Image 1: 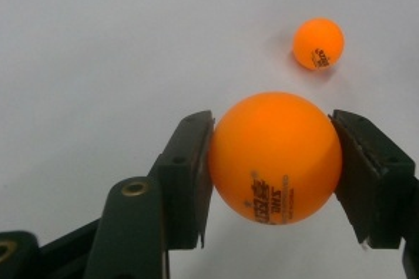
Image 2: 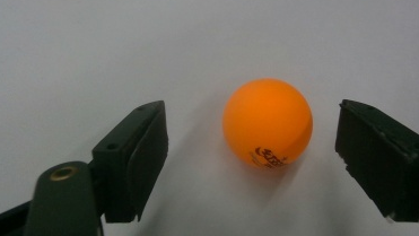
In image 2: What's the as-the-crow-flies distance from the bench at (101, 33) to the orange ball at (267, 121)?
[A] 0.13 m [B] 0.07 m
A
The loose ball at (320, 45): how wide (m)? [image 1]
0.04 m
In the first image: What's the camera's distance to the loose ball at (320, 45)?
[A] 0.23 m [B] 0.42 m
A
